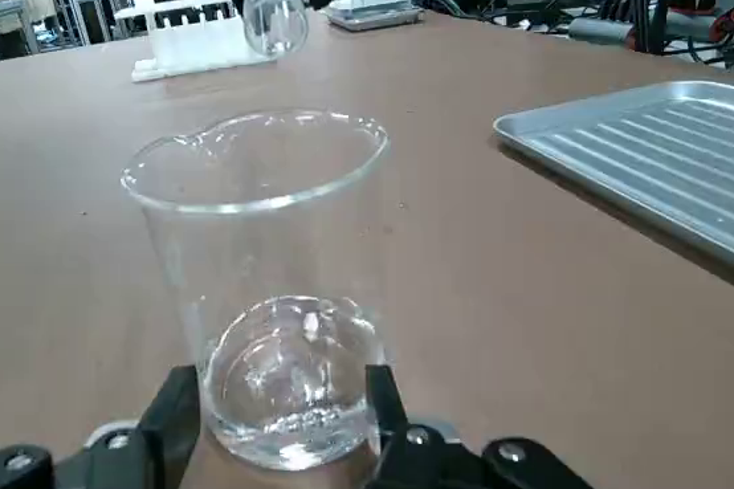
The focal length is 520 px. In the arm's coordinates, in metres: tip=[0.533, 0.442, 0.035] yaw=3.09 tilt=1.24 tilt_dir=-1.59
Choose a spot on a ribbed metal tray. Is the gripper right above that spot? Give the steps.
Ribbed metal tray: pixel (651, 147)
Where the gripper would land: (287, 396)
Gap right in the picture ≈ 0.233 m
Gap up in the picture ≈ 0.204 m
Picture right, in the arm's axes = (cos(yaw), sin(yaw)) = (cos(3.09), sin(3.09)) = (-0.999, 0.052)
Picture up, in the arm's axes = (-sin(yaw), cos(yaw)) = (-0.052, -0.999)
Move = gap right × picture right + gap up × picture up = 0.233 × (-0.999, 0.052) + 0.204 × (-0.052, -0.999) = (-0.243, -0.192) m
Goal = tip + move = (0.533, 0.442) + (-0.243, -0.192) = (0.290, 0.250) m
Distance to move = √((-0.243)² + (-0.192)²) = 0.310 m
Lined up (within 0.02 m)? 0.310 ≥ 0.02, so no
